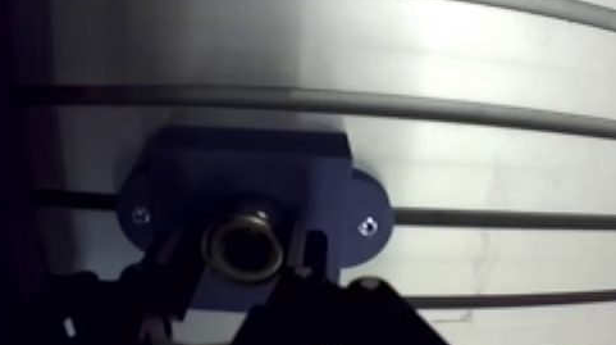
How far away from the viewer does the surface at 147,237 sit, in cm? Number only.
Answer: 20.4
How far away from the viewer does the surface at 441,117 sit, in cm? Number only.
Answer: 19.8
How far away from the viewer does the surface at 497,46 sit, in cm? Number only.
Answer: 18.0
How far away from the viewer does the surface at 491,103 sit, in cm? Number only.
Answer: 19.0
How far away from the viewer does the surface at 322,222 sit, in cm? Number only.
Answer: 18.5
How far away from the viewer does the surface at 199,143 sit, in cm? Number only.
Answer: 17.9
